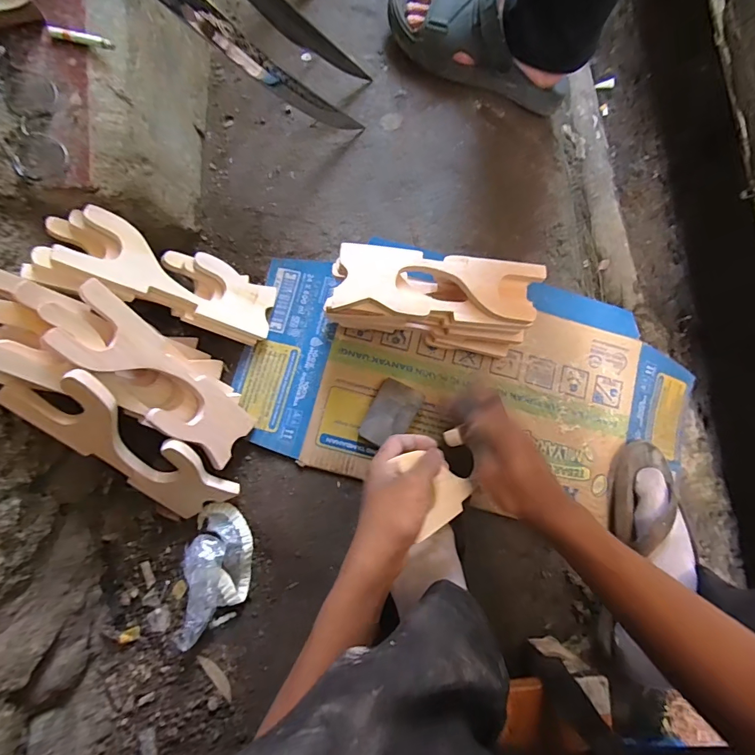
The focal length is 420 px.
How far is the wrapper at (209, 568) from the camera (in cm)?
48.5
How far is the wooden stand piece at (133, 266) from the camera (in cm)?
48.2
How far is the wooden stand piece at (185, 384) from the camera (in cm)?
44.4
